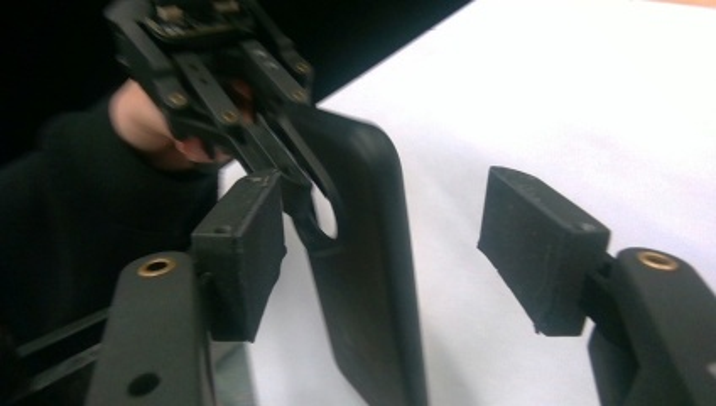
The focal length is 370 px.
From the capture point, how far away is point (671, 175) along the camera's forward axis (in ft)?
0.80

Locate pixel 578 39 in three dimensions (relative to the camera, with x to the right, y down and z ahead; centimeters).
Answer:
(22.6, -16.6, 37.2)

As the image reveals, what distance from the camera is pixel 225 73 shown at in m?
0.19

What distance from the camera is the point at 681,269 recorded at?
0.226ft

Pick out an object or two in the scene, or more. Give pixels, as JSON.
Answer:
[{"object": "case", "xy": [363, 254]}]

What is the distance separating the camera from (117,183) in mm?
247

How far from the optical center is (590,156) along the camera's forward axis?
0.28 metres

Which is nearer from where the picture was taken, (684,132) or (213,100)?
(213,100)

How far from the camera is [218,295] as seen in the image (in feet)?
0.23

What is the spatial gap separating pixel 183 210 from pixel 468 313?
21.6 centimetres

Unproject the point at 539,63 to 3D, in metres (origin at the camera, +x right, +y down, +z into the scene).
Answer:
(0.187, -0.143, 0.375)

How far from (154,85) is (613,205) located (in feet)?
0.92

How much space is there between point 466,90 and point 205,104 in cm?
31.4

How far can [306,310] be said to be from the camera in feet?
0.98

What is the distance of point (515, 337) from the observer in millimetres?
220

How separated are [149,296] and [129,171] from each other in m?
0.22

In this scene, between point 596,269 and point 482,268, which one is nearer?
point 596,269

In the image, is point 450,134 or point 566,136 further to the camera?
point 450,134
